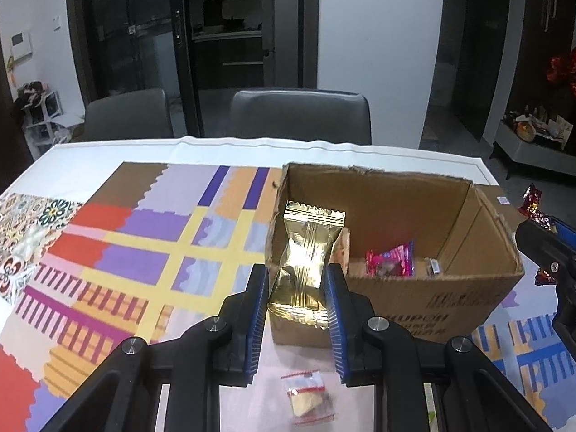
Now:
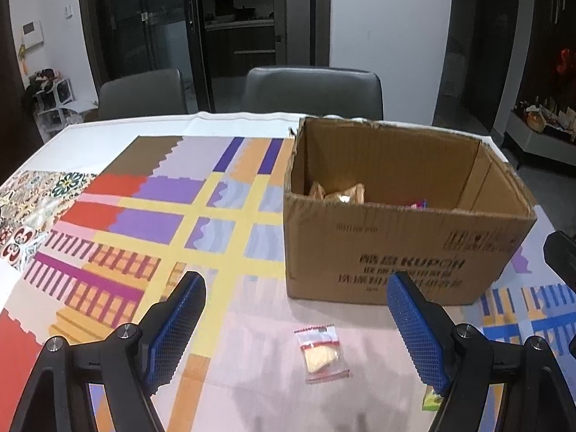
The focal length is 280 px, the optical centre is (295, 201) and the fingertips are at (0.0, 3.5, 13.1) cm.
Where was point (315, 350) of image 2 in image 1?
[300, 396]
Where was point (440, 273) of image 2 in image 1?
[423, 325]
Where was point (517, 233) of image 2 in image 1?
[503, 289]
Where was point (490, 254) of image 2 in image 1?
[474, 307]
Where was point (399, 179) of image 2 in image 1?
[386, 222]
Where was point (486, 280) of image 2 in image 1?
[472, 325]
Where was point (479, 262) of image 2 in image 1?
[464, 314]
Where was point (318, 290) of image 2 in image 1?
[303, 336]
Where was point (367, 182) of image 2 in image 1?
[352, 226]
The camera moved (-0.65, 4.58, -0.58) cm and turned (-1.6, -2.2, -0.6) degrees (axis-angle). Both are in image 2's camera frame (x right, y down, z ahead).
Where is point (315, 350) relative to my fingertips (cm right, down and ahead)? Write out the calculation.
Match in image 1: (300, 396)
Lens distortion: too large to triangulate
Estimated depth ≈ 24.6 cm
Right of the camera ≈ 1.9 cm
Down from the camera ≈ 14.6 cm
Offset = (right, down, depth) − fingertips = (1.9, 14.6, 24.6) − (0.0, 3.5, 13.1) = (1.9, 11.1, 11.5) cm
Between the fingers? no
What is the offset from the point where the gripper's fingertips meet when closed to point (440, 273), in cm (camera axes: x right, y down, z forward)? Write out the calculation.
Match in image 1: (423, 325)
Lens distortion: too large to triangulate
Estimated depth ≈ 23.5 cm
Right of the camera ≈ 13.8 cm
Down from the camera ≈ 6.9 cm
Offset = (right, down, depth) − fingertips = (13.8, 6.9, 23.5) − (0.0, 3.5, 13.1) = (13.8, 3.4, 10.4) cm
Between the fingers? no
